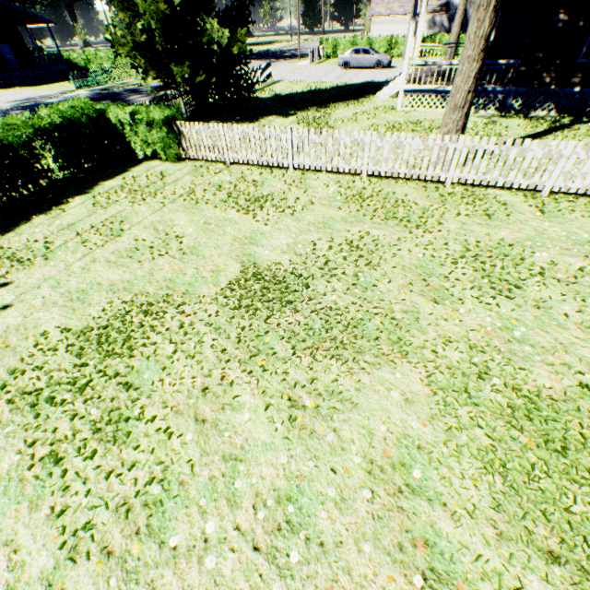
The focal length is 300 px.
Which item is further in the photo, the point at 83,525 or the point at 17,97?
the point at 17,97

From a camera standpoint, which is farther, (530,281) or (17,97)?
(17,97)

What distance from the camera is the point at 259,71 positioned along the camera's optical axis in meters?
22.8

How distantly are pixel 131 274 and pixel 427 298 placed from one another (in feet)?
20.2

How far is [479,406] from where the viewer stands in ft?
13.1

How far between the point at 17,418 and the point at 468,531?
5.88 m

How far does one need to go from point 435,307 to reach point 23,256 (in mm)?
9401

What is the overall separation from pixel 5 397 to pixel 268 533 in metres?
4.36

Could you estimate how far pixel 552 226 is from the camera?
7.11 metres

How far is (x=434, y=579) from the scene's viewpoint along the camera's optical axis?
2807 mm

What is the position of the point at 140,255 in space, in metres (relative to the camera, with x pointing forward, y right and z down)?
(6.98, -3.65, -0.93)

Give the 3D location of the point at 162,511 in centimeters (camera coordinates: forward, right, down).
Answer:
(330, -148, 242)

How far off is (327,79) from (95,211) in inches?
931

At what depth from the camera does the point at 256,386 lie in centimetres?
436

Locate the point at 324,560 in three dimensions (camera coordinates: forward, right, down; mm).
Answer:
(2941, 290, 2643)

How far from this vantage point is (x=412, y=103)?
15.6 metres

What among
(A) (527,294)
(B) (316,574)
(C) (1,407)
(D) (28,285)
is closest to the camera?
(B) (316,574)

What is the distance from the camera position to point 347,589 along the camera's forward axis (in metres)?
2.78

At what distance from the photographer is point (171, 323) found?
5.36 m

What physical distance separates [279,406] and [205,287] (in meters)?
3.05

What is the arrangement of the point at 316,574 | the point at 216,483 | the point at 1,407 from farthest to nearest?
the point at 1,407
the point at 216,483
the point at 316,574

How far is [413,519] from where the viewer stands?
3.14 metres

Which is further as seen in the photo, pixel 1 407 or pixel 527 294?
pixel 527 294
